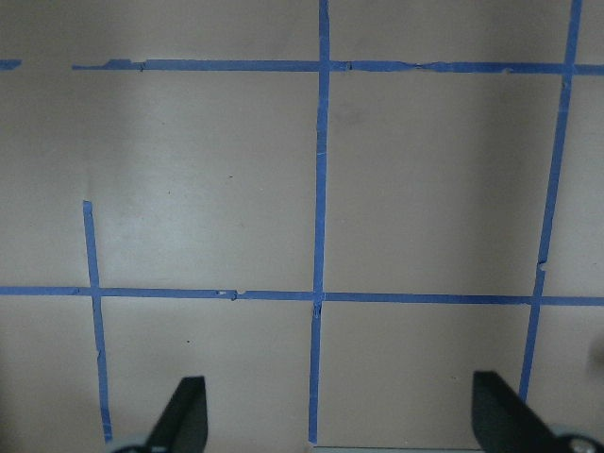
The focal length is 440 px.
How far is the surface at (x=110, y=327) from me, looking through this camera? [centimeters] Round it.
Depth: 50 cm.
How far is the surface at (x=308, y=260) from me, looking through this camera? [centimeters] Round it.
Depth: 47 cm.
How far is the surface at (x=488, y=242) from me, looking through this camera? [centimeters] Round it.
Depth: 47 cm.
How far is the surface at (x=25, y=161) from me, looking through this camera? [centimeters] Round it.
Depth: 46 cm.
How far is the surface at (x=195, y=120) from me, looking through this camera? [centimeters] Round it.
Depth: 44 cm.
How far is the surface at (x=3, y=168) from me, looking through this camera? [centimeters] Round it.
Depth: 46 cm.
